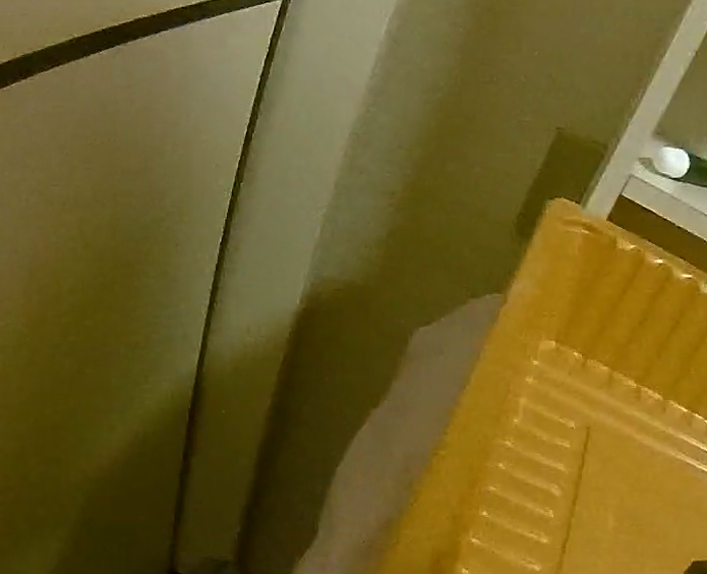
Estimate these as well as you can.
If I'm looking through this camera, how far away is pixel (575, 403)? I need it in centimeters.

34.2 cm

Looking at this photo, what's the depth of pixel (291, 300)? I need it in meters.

0.542 m

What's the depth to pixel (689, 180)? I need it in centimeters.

35.7 cm

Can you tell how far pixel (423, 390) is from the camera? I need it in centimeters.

34.6 cm

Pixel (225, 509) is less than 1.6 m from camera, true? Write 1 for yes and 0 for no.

1

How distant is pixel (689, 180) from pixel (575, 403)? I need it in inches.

5.1 in

